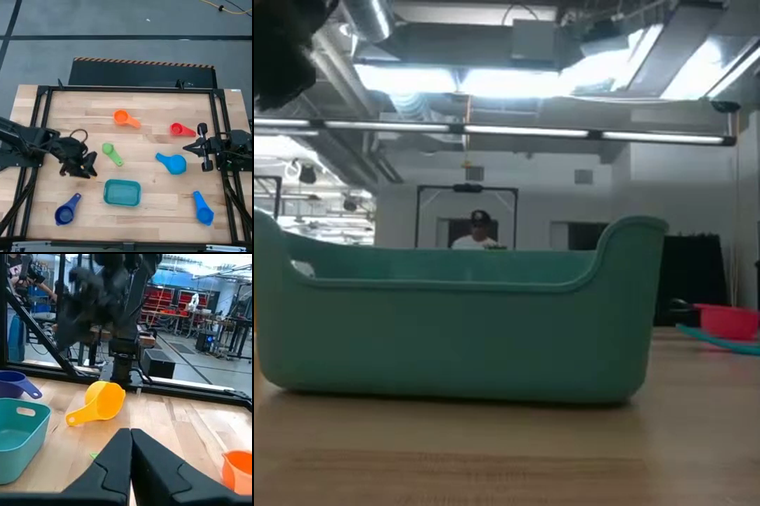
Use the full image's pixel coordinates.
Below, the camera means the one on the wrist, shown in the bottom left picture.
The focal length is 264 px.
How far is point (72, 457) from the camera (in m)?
0.416
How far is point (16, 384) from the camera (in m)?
0.570
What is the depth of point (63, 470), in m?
0.380
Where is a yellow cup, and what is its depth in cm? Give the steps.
Pixel: (103, 401)
Endpoints: (84, 423), (117, 384)
Span in pixels = sqrt((117 - 84)**2 + (423 - 384)**2) = 51 px
Real span ~ 10.3 cm
Depth = focal length * real span / span in pixels = 264 * 10.3 / 51 = 53.3 cm
